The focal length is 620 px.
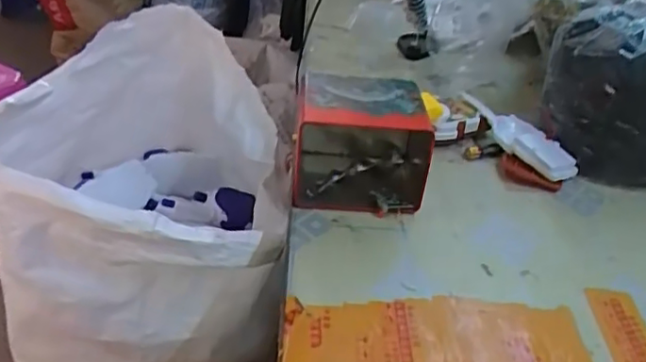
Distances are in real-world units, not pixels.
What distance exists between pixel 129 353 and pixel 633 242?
1.615 ft

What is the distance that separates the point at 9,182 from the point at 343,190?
28.7 centimetres

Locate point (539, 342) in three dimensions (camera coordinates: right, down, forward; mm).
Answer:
(165, 123, 460)

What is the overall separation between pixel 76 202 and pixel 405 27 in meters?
0.651

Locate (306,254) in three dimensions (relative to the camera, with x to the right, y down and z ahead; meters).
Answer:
(-0.014, 0.064, 0.545)

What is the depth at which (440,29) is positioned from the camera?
0.933 metres

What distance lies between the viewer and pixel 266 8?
7.777ft

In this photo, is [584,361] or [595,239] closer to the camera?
[584,361]

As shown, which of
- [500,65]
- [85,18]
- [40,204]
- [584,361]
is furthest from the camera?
[85,18]

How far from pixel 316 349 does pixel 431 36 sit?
62.4cm

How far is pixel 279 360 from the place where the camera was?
42.4cm

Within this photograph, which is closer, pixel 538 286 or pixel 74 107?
pixel 538 286

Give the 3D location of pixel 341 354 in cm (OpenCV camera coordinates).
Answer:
(1.4, 12.4, 44.3)

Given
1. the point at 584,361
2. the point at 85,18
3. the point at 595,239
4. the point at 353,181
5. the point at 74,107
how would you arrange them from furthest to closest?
1. the point at 85,18
2. the point at 74,107
3. the point at 353,181
4. the point at 595,239
5. the point at 584,361

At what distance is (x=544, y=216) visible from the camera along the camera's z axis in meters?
0.609

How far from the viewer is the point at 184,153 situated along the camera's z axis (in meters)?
0.833

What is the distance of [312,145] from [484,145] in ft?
0.652

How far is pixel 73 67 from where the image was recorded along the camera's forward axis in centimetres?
69.5

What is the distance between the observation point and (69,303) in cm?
57.5

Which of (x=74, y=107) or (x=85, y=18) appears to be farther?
(x=85, y=18)

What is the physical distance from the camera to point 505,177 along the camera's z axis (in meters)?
0.663

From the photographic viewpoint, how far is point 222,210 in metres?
0.807

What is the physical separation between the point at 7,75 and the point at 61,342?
0.840 m
